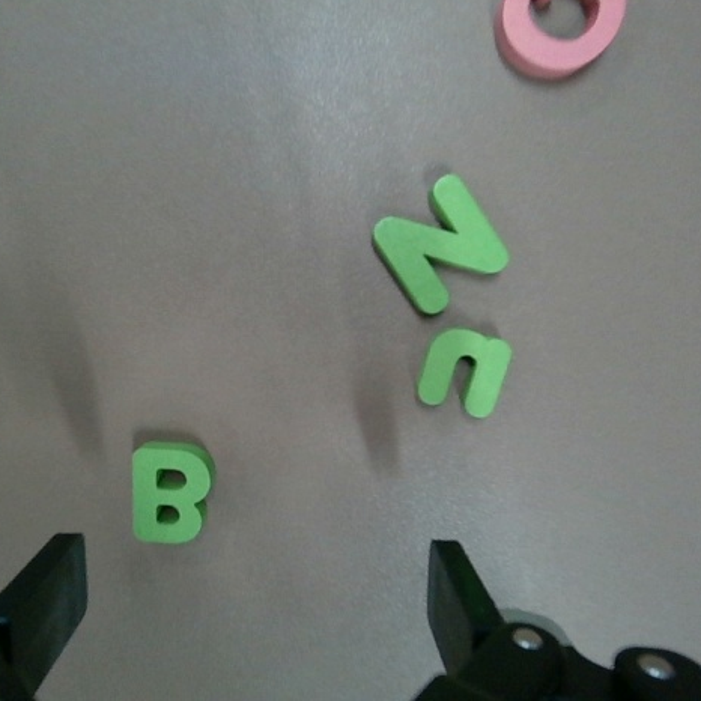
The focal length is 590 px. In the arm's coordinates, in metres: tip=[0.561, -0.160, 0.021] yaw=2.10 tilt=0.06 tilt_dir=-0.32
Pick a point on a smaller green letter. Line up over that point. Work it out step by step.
Smaller green letter: pixel (172, 471)
Where the gripper would land: (267, 525)
Error right in the image ≈ -0.030 m
Error up in the image ≈ 0.018 m
Image right, in the arm's axes = (cos(yaw), sin(yaw)) = (cos(2.10), sin(2.10)) = (-0.505, 0.863)
Image up, in the arm's axes = (-sin(yaw), cos(yaw)) = (-0.863, -0.505)
Move = error right × image right + error up × image up = -0.030 × (-0.505, 0.863) + 0.018 × (-0.863, -0.505) = (0.000, -0.035) m
New position = tip + move = (0.561, -0.160) + (0.000, -0.035) = (0.561, -0.195) m
Length of the move = √(0.000² + (-0.035)²) = 0.035 m
Lined up already (within 0.02 m)? 0.035 ≥ 0.02, so no
